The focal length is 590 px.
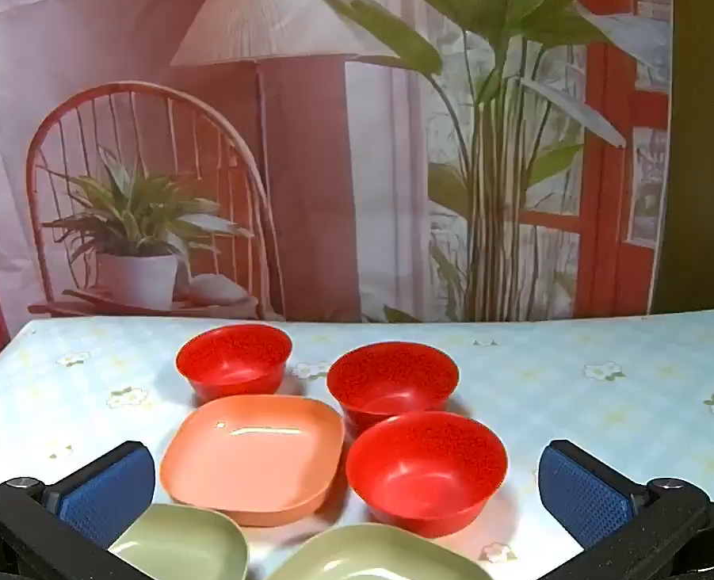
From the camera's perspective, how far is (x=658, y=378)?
0.551 m

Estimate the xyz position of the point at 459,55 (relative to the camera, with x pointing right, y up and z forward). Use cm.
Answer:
(11.7, 26.8, 63.6)

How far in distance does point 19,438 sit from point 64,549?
57.0 cm

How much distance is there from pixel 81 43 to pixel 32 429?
1.675 ft

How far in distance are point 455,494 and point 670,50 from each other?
0.545 m

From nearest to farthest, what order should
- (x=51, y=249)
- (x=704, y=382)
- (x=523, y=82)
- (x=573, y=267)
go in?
(x=704, y=382) < (x=523, y=82) < (x=573, y=267) < (x=51, y=249)

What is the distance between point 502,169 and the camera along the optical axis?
684 millimetres

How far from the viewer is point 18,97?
0.752 metres

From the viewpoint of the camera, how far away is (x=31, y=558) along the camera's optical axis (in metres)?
0.066

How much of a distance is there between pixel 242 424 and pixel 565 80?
1.673 feet

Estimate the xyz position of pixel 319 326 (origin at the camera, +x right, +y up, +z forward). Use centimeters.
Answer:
(-4.6, -4.5, 73.1)

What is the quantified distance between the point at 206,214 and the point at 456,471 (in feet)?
1.649

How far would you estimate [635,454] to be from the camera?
0.453m

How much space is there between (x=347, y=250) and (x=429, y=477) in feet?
1.252

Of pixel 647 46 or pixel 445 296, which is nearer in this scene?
pixel 647 46

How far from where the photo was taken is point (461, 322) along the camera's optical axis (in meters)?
0.715

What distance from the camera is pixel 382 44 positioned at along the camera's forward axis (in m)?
0.646

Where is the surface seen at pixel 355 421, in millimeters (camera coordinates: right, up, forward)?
(-1, -109, 488)

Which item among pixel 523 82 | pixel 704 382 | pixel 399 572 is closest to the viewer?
pixel 399 572

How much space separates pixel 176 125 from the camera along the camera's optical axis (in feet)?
2.407

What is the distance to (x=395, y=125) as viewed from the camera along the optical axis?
686mm

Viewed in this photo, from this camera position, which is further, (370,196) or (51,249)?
(51,249)

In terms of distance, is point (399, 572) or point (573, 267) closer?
point (399, 572)
